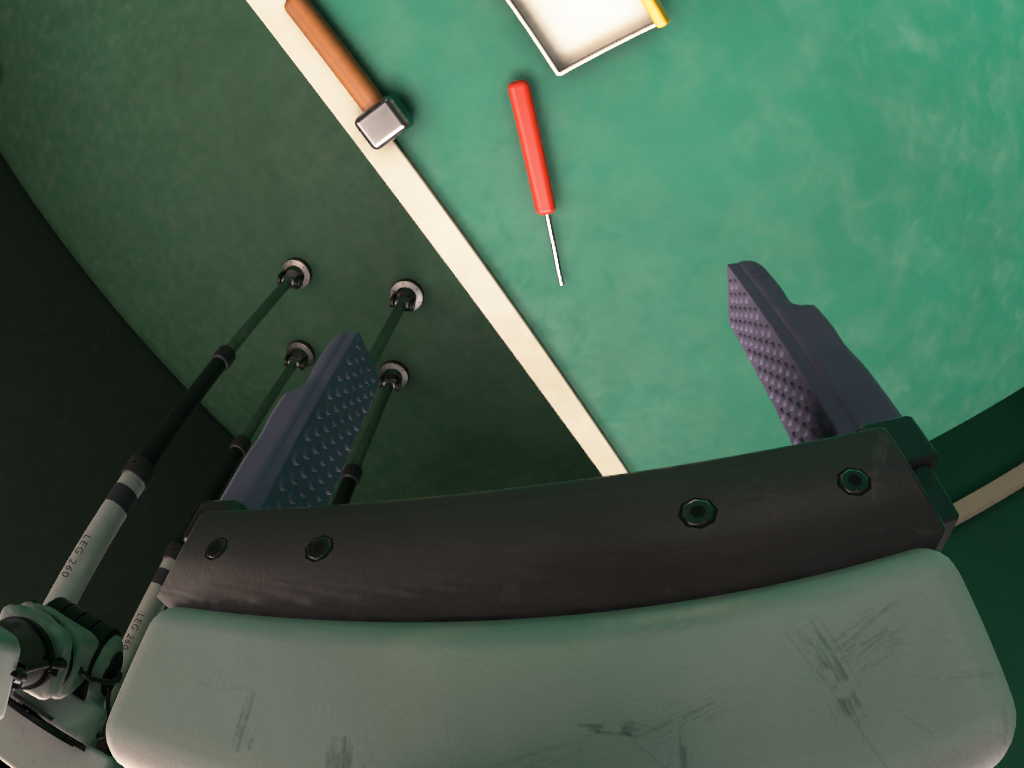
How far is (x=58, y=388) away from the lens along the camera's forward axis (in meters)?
1.199

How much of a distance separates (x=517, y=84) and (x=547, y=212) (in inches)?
4.47

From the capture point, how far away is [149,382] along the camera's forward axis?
1541 millimetres

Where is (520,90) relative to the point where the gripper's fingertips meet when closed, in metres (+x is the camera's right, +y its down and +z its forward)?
(-0.002, -0.215, 0.216)

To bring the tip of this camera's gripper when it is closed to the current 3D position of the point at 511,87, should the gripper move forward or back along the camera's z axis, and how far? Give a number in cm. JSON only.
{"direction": "forward", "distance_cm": 21.5}

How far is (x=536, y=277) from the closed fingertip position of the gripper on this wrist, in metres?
0.341

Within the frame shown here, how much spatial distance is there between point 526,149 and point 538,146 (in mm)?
10

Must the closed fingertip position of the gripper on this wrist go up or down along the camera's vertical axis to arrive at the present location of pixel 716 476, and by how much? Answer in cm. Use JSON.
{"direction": "down", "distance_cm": 2.9}

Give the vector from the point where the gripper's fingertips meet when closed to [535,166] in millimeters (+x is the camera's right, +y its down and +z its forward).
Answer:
(11, -163, 253)

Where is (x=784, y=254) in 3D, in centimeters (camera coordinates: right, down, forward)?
(26.4, -12.5, 44.5)

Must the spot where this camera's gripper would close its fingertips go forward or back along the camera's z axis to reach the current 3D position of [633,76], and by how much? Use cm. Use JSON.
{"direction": "forward", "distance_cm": 21.4}

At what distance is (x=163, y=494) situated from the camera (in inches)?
56.41

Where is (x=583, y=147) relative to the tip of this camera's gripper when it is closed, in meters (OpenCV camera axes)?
(0.052, -0.183, 0.255)

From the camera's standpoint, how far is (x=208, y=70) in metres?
1.034

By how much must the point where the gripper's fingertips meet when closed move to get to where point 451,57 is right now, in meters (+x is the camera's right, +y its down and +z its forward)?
(-0.058, -0.250, 0.215)

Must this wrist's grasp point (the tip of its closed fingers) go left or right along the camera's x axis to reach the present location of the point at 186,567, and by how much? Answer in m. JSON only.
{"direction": "left", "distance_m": 0.061}

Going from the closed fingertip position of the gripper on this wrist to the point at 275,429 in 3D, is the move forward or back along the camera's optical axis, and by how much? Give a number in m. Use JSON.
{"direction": "back", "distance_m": 0.032}

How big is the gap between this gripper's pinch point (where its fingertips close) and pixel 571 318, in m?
0.361

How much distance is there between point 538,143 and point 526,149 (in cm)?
1.1

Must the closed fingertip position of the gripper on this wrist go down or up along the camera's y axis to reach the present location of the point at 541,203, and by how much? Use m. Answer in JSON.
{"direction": "up", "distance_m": 0.136}
